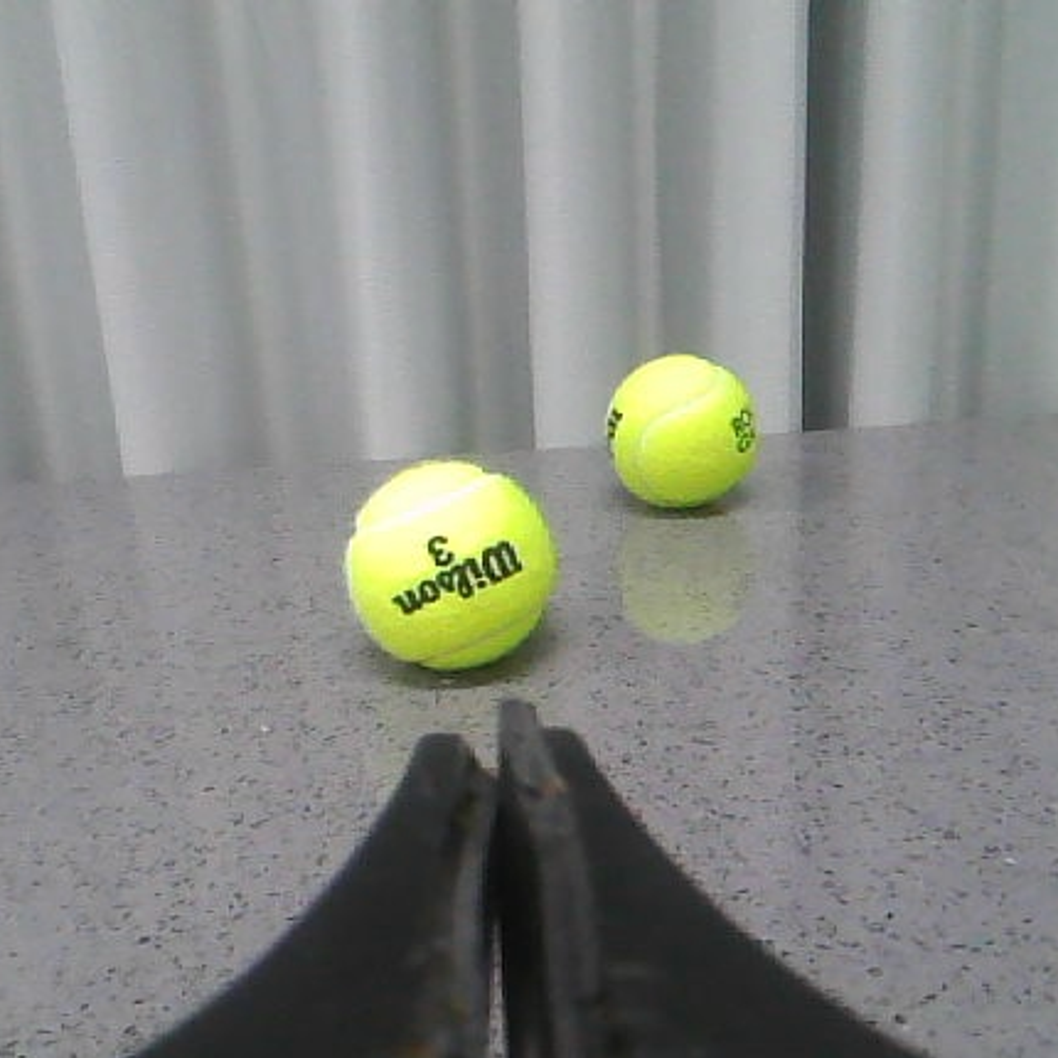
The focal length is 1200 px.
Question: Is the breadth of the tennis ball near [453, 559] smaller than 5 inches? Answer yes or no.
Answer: Yes

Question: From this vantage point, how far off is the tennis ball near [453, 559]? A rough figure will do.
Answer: 0.36 metres

